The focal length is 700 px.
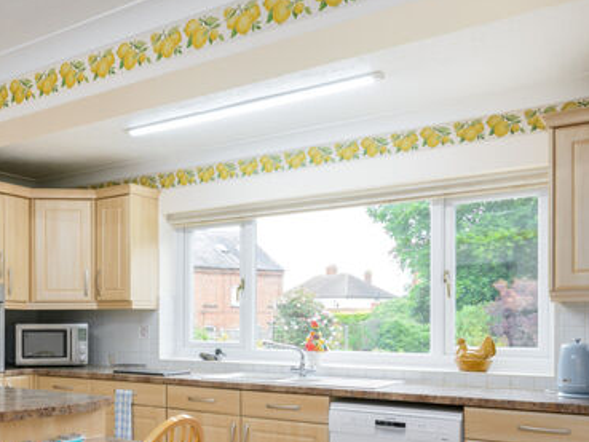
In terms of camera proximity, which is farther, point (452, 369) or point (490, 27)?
point (452, 369)

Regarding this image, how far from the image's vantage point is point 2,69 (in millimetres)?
3193

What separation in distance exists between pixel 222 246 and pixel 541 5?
299cm

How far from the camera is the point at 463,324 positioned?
4.23m

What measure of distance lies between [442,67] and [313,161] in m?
1.17

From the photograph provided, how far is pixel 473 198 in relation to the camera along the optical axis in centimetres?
430

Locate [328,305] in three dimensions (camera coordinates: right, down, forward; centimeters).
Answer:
(18, 55, 461)

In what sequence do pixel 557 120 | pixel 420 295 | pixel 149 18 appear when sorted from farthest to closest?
pixel 420 295 > pixel 557 120 > pixel 149 18

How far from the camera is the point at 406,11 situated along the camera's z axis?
2.38 metres

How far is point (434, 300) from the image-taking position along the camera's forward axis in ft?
14.1

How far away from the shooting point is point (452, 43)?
331 cm

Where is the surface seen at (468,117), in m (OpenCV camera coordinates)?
(0.86, -0.52, 4.16)

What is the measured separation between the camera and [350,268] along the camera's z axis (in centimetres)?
460

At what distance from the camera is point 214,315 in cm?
499

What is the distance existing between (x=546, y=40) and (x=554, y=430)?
162cm

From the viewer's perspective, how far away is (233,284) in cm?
494

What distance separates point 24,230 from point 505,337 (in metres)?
3.12

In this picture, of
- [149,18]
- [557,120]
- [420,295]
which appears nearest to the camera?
[149,18]

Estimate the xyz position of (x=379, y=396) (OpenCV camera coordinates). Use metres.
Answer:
(0.39, 0.87, 3.53)

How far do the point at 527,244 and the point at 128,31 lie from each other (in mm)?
2459

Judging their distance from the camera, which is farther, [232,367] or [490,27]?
[232,367]

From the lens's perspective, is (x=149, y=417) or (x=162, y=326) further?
(x=162, y=326)

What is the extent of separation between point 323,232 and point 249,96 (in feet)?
4.26
